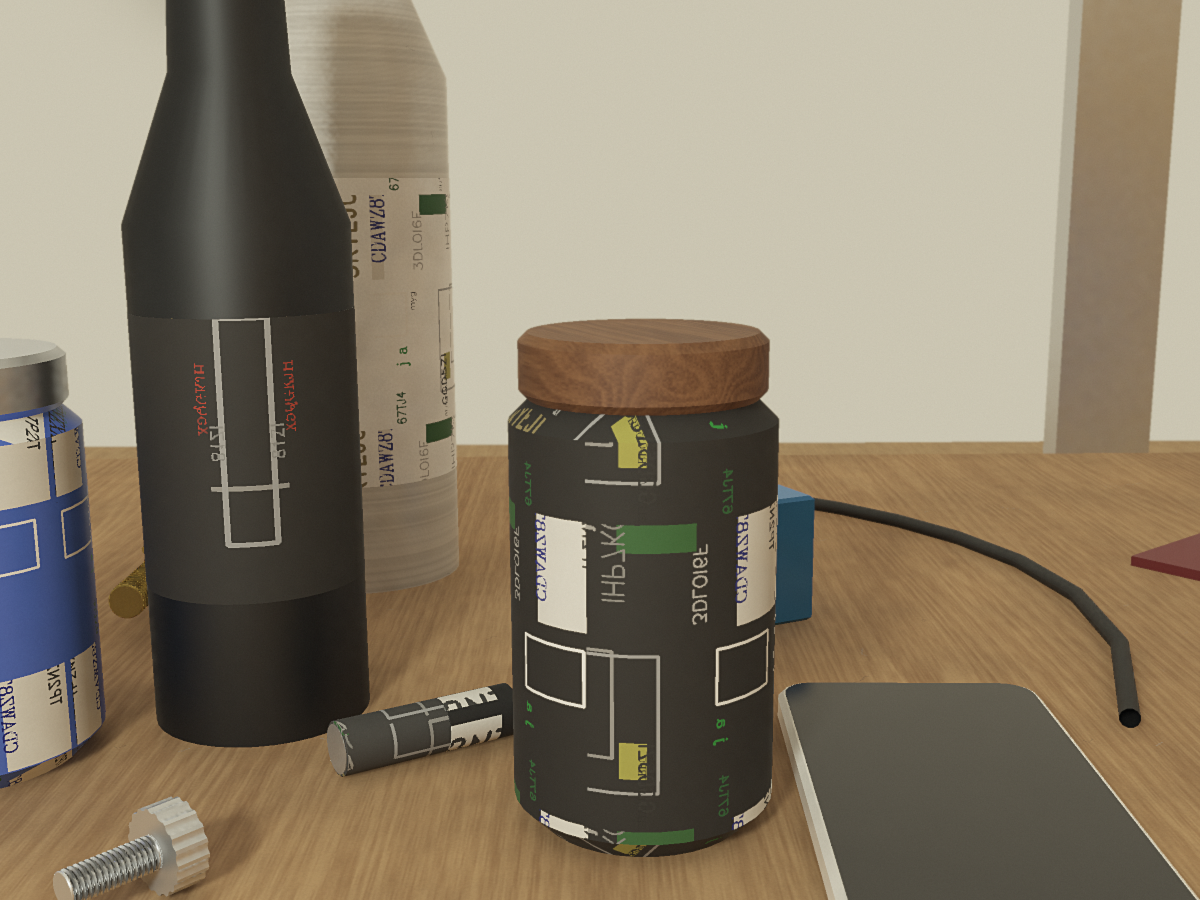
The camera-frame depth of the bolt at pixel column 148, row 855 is 0.285 m.
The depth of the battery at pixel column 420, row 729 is 0.352 m.
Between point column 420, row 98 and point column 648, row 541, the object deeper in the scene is point column 420, row 98.
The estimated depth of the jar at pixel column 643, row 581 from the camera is 0.287 m.
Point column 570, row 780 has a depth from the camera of 0.301 m.
